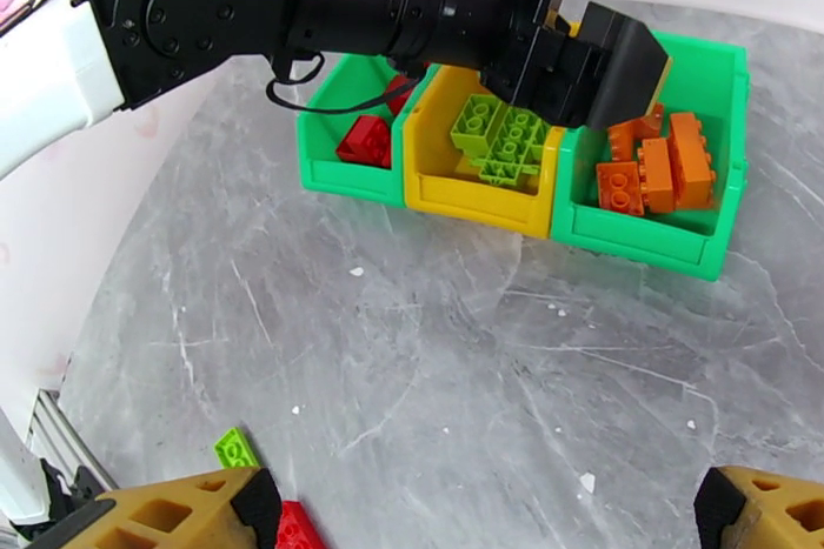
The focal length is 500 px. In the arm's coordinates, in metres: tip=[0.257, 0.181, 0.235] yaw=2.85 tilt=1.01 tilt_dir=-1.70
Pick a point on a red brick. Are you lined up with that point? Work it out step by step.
Red brick: at (304, 543)
Where the gripper would land if lowered straight down: (579, 505)
Error right in the image ≈ -0.191 m
Error up in the image ≈ -0.035 m
Image right, in the arm's axes = (cos(yaw), sin(yaw)) = (cos(2.85), sin(2.85)) = (-0.958, 0.287)
Image up, in the arm's axes = (-sin(yaw), cos(yaw)) = (-0.287, -0.958)
Move = error right * image right + error up * image up = -0.191 * (-0.958, 0.287) + (-0.035) * (-0.287, -0.958) = (0.193, -0.021) m
Goal = tip + move = (0.257, 0.181) + (0.193, -0.021) = (0.450, 0.160) m
Distance to move = sqrt(0.193^2 + (-0.021)^2) = 0.194 m
Lined up (within 0.02 m)? 0.194 >= 0.02, so no
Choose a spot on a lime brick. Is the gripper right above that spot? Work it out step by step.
Lime brick: at (236, 446)
Where the gripper would land if lowered straight down: (579, 505)
Error right in the image ≈ -0.273 m
Error up in the image ≈ 0.037 m
Image right, in the arm's axes = (cos(yaw), sin(yaw)) = (cos(2.85), sin(2.85)) = (-0.958, 0.287)
Image up, in the arm's axes = (-sin(yaw), cos(yaw)) = (-0.287, -0.958)
Move = error right * image right + error up * image up = -0.273 * (-0.958, 0.287) + 0.037 * (-0.287, -0.958) = (0.251, -0.114) m
Goal = tip + move = (0.257, 0.181) + (0.251, -0.114) = (0.508, 0.067) m
Distance to move = sqrt(0.251^2 + (-0.114)^2) = 0.276 m
Lined up (within 0.02 m)? 0.276 >= 0.02, so no
